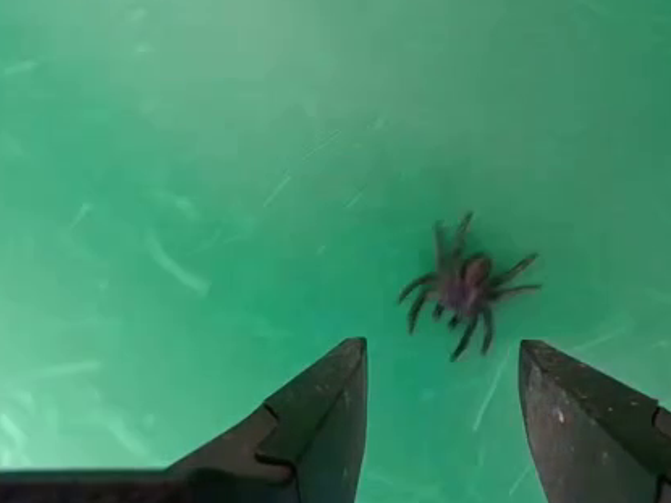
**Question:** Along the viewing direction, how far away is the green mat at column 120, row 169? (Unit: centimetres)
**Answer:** Depth: 13.5 cm.

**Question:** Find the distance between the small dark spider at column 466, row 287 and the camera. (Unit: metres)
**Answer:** Around 0.130 m.

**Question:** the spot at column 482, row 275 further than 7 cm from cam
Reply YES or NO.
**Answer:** YES.

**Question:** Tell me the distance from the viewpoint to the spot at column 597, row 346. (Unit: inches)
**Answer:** 5.1 in or so.

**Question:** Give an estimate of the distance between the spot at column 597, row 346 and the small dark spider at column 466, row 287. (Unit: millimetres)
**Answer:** Somewhere around 38 mm.

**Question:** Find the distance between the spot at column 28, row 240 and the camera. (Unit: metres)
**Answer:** Looks like 0.139 m.

